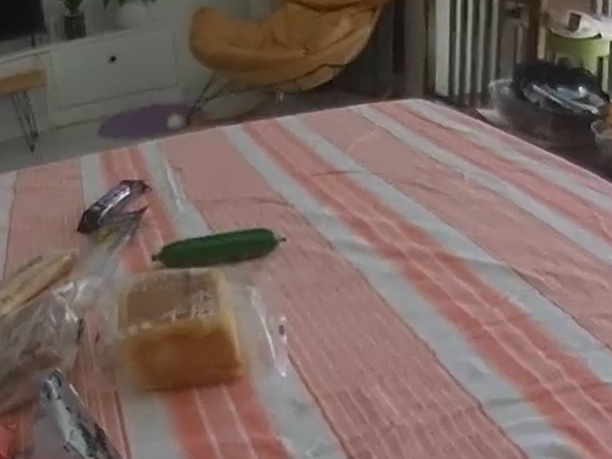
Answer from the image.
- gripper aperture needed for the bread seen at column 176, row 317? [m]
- Best guess: 0.069 m.
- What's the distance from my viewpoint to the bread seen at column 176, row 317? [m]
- Maybe 0.358 m.
